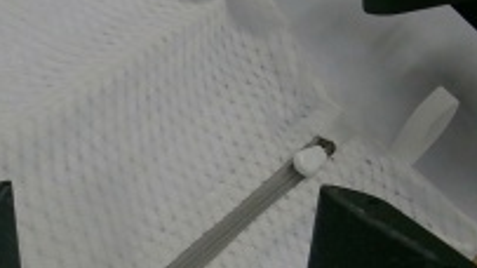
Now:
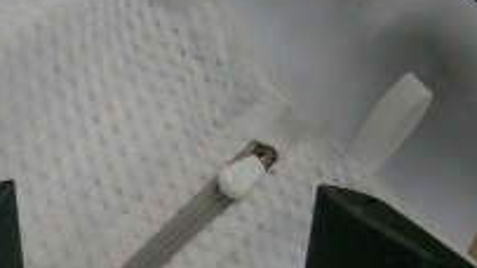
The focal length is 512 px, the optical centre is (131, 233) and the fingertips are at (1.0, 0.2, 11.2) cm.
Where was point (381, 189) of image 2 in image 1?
[418, 177]
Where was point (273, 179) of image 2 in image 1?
[333, 164]
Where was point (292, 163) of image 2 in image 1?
[347, 154]
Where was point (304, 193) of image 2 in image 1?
[357, 177]
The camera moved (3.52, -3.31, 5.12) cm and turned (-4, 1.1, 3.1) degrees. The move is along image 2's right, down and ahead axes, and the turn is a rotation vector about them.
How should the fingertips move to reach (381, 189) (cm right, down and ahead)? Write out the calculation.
Same point in image 1: (418, 177)
Lens distortion: small
Corrected for the turn = (418, 177) rotated by (4, -1.1, -3.1) degrees = (404, 126)
Disparity in y = 126 − 189 = -63 px
Pixels from centre = 126 − 233 = -107 px
Depth = (focal length × move down − pixels from centre × move ahead) ÷ disparity = (512 × (-3.31) − (-107) × 5.12) ÷ (-63) = (-1694.72 − (-547.84)) ÷ (-63) = -1146.88 ÷ (-63) = 18.2 cm
Right of the camera = (x − centre x) × depth ÷ focal length = (381 − 131) × 18.2 ÷ 512 = 8.9 cm
Down from the camera = (y − centre y) × depth ÷ focal length = (189 − 233) × 18.2 ÷ 512 = -1.6 cm
Offset = (right, down, depth) − fingertips = (8.9, -1.6, 18.2) − (1.0, 0.2, 11.2) = (7.9, -1.8, 7.0) cm
Between the fingers? no
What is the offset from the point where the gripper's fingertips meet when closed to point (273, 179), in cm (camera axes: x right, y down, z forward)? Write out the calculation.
Same point in image 1: (333, 164)
Lens distortion: small
Corrected for the turn = (333, 164) rotated by (4, -1.1, -3.1) degrees = (319, 117)
Disparity in y = 117 − 179 = -62 px
Pixels from centre = 117 − 233 = -116 px
Depth = (focal length × move down − pixels from centre × move ahead) ÷ disparity = (512 × (-3.31) − (-116) × 5.12) ÷ (-62) = (-1694.72 − (-593.92)) ÷ (-62) = -1100.8 ÷ (-62) = 17.8 cm
Right of the camera = (x − centre x) × depth ÷ focal length = (273 − 131) × 17.8 ÷ 512 = 4.9 cm
Down from the camera = (y − centre y) × depth ÷ focal length = (179 − 233) × 17.8 ÷ 512 = -1.9 cm
Offset = (right, down, depth) − fingertips = (4.9, -1.9, 17.8) − (1.0, 0.2, 11.2) = (3.9, -2.1, 6.6) cm
Between the fingers? no
